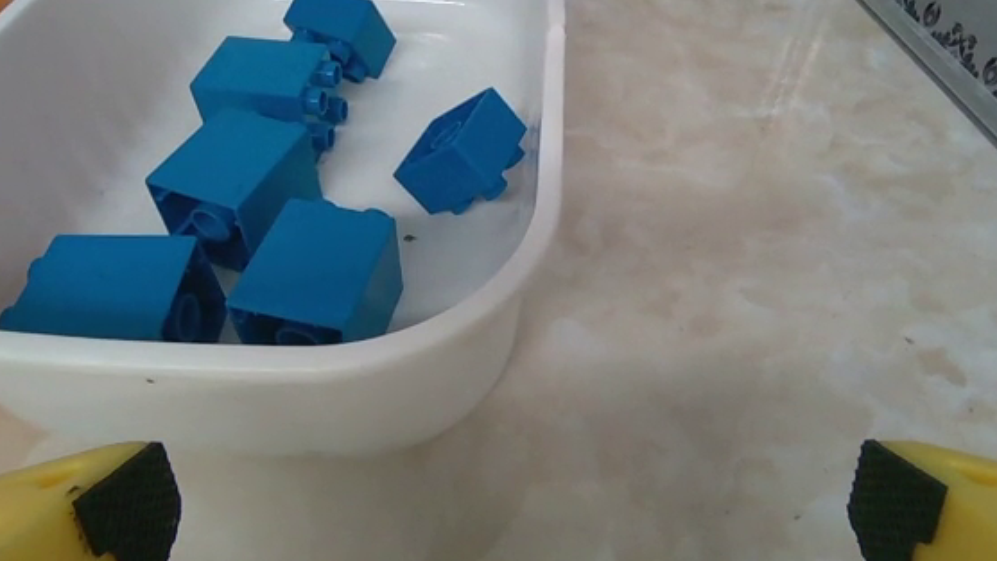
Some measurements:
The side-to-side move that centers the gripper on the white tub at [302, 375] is 3.9 centimetres to the left.
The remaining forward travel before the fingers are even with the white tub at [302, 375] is 3.3 centimetres.
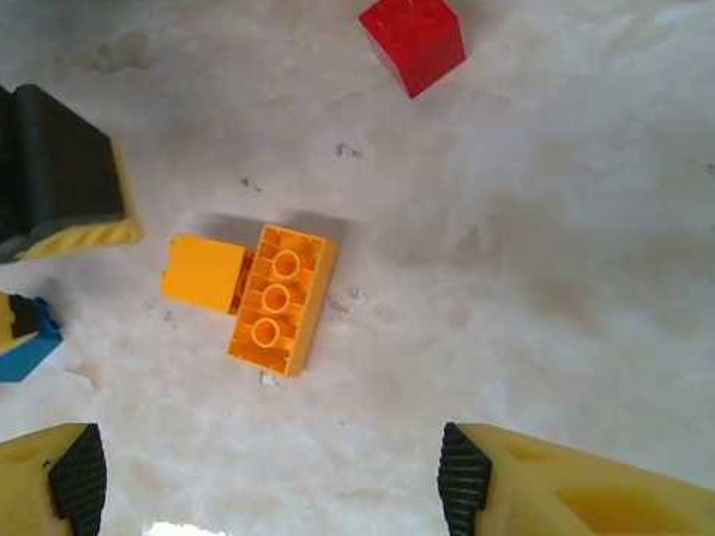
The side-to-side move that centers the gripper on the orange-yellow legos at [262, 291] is 0.3 centimetres to the left.
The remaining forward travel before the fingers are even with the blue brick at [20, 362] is 19.2 centimetres.
